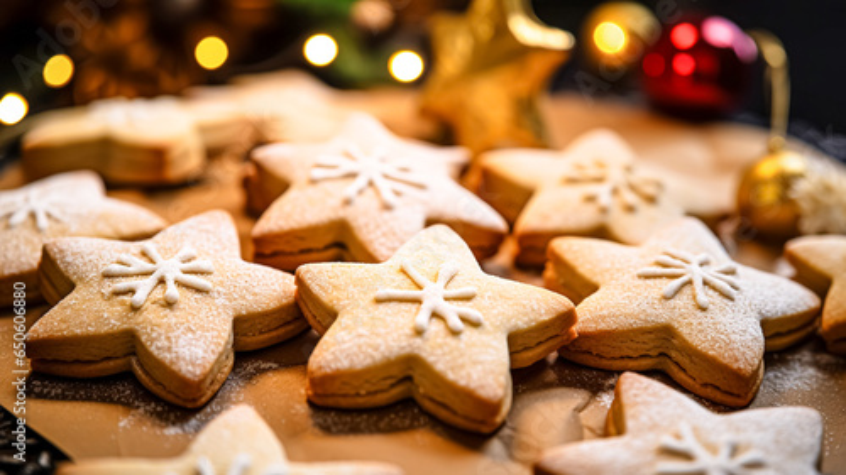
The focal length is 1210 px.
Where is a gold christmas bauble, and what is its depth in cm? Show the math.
Location: (772, 195)
Edges: (765, 234), (780, 151)
Apparent size = √((780 - 765)² + (234 - 151)²) = 84 px
True size ≈ 2.7 cm
Distance from the camera = focal length × true size / apparent size = 1210 × 2.7 / 84 = 38.9 cm
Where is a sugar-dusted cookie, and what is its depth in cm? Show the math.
Location: (425, 330)
Edges: (313, 327), (571, 337)
Apparent size = √((571 - 313)² + (337 - 327)²) = 258 px
True size ≈ 6.5 cm
Distance from the camera = focal length × true size / apparent size = 1210 × 6.5 / 258 = 30.5 cm
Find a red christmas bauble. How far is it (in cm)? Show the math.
Location: (699, 66)
Edges: (643, 88), (755, 46)
Apparent size = √((755 - 643)² + (88 - 46)²) = 120 px
True size ≈ 4.4 cm
Distance from the camera = focal length × true size / apparent size = 1210 × 4.4 / 120 = 44.4 cm
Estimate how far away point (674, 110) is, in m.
0.467
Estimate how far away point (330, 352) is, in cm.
30.2
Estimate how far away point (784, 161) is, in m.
0.383
